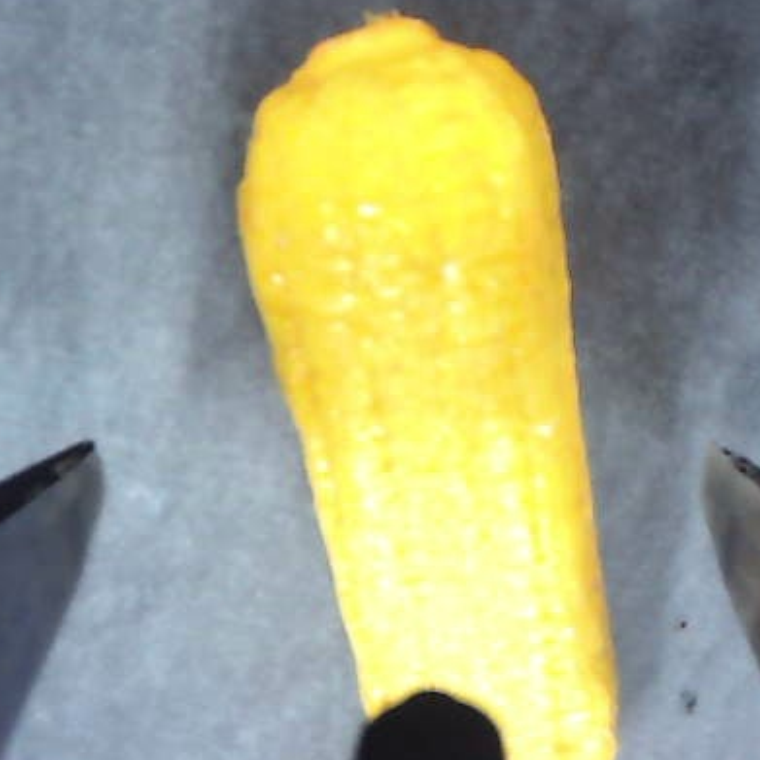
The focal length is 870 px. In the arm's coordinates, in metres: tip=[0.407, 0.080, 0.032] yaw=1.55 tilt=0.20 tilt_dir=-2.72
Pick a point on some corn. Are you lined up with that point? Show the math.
Corn: at (434, 418)
Where the gripper would land: (418, 467)
Offset right in the picture ≈ 0.003 m
Offset up in the picture ≈ 0.015 m
Picture right, in the arm's axes = (cos(yaw), sin(yaw)) = (cos(1.55), sin(1.55)) = (0.021, 1.000)
Picture up, in the arm's axes = (-sin(yaw), cos(yaw)) = (-1.000, 0.021)
Move = offset right * picture right + offset up * picture up = 0.003 * (0.021, 1.000) + 0.015 * (-1.000, 0.021) = (-0.015, 0.003) m
New position = tip + move = (0.407, 0.080) + (-0.015, 0.003) = (0.392, 0.083) m
Distance to move = sqrt((-0.015)^2 + 0.003^2) = 0.015 m
Lined up (within 0.02 m)? 0.015 < 0.02, so yes
